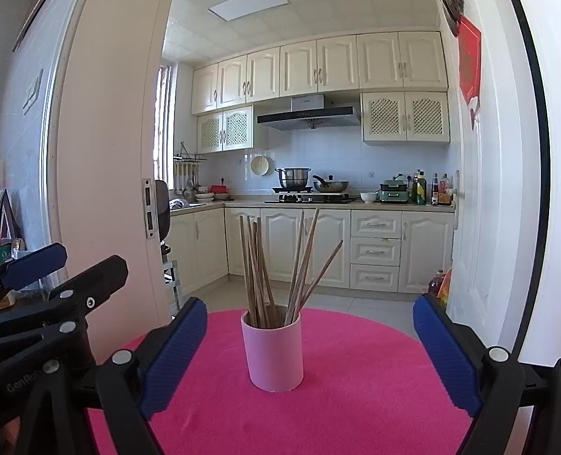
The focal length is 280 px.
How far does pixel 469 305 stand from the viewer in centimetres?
68.1

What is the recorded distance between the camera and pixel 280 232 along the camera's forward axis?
8.105 feet

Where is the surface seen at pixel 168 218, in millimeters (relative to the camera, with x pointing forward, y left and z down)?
(1117, 466, -34)

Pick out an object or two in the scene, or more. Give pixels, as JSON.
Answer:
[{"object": "chopsticks", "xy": [294, 283]}]

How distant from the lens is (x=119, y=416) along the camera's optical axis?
0.168 ft

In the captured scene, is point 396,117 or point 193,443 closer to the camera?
point 193,443

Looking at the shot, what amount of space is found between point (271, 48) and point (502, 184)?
101.96 inches

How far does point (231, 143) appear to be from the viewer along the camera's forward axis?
2.860 meters

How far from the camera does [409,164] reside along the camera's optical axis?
90.00 inches

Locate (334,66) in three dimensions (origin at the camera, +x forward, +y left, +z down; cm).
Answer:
(213.5, -43.4, -139.8)

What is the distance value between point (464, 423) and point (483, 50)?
0.746 meters

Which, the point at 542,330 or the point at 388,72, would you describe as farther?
the point at 388,72

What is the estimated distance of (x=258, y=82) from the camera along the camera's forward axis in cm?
247.8

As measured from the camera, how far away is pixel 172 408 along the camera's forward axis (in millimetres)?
299

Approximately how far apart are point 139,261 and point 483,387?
668 millimetres

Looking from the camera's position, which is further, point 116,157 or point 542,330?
point 116,157

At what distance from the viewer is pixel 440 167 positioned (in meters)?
2.153

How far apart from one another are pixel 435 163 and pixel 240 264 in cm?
203.9
